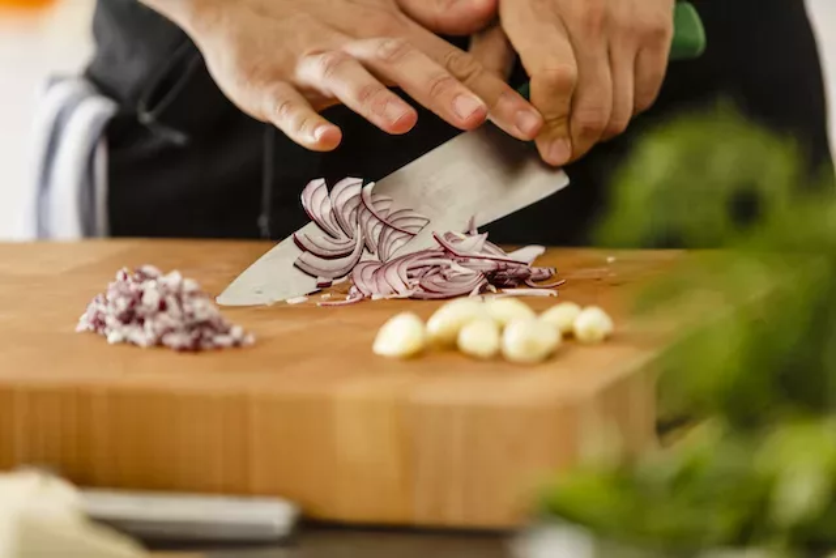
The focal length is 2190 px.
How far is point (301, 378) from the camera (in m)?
0.877
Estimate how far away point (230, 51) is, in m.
1.249
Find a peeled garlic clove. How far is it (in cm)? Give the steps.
Location: (529, 341)
Edges: (502, 344), (562, 339)
Size in pixels = √((562 - 502)² + (344 - 339)²) = 60 px
Real size ≈ 2.5 cm
Depth = focal length · real size / size in pixels = 2190 · 2.5 / 60 = 91.2 cm
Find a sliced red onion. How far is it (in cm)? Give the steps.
Location: (412, 268)
Edges: (299, 237), (561, 284)
Size in pixels = √((561 - 299)² + (284 - 237)²) = 266 px
Real size ≈ 13.1 cm
Depth = focal length · real size / size in pixels = 2190 · 13.1 / 266 = 107.9 cm
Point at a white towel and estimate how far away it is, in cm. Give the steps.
Location: (69, 162)
Edges: (64, 239), (76, 77)
Size in pixels = √((76 - 64)² + (239 - 77)²) = 162 px
Real size ≈ 10.7 cm
Depth = focal length · real size / size in pixels = 2190 · 10.7 / 162 = 144.6 cm
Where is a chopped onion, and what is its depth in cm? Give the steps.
Location: (160, 314)
Edges: (90, 302), (251, 335)
Size in pixels = √((251 - 90)² + (335 - 302)²) = 164 px
Real size ≈ 7.1 cm
Depth = focal length · real size / size in pixels = 2190 · 7.1 / 164 = 94.8 cm
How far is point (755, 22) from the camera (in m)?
1.354
